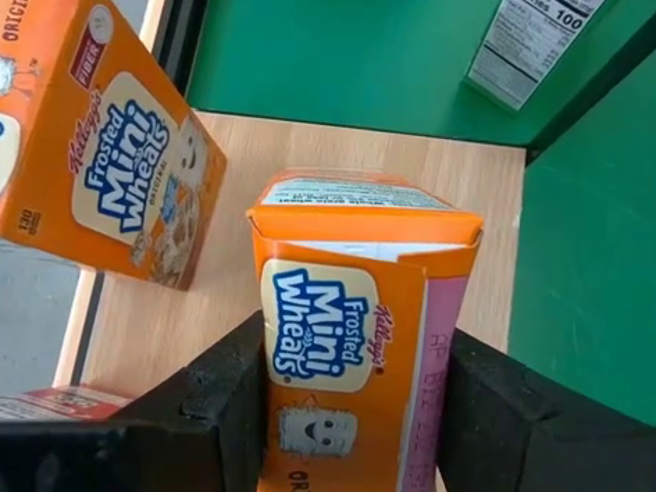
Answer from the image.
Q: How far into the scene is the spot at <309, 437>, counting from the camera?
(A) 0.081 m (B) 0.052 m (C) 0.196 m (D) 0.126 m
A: (A)
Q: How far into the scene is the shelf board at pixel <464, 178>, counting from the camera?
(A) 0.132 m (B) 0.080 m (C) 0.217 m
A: (C)
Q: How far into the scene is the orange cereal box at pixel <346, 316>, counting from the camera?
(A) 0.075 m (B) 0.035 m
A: (A)
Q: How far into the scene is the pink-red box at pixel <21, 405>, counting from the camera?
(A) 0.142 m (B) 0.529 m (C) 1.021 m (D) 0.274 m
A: (A)
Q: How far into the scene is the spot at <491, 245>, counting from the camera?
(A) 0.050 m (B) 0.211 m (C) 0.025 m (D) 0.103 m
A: (B)
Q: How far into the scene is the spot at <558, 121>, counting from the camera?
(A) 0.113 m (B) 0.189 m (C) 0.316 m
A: (B)
